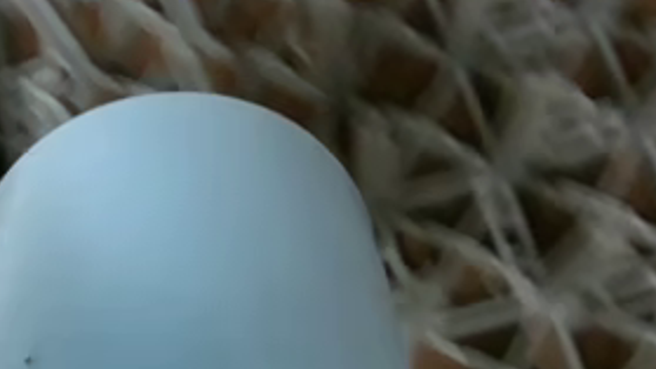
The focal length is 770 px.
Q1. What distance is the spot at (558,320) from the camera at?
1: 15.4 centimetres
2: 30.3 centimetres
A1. 2

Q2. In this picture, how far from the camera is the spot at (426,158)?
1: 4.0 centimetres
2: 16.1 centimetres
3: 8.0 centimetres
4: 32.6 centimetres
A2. 4

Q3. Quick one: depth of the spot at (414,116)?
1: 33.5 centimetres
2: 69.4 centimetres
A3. 1

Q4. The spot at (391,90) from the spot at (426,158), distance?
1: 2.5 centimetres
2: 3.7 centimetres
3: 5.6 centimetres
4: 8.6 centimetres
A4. 2

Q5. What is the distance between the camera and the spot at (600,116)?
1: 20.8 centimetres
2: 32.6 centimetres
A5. 2

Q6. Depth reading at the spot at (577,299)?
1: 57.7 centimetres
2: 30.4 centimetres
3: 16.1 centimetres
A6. 2

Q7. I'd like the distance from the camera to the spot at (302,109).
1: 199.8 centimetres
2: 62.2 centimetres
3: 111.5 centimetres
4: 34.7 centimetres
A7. 4

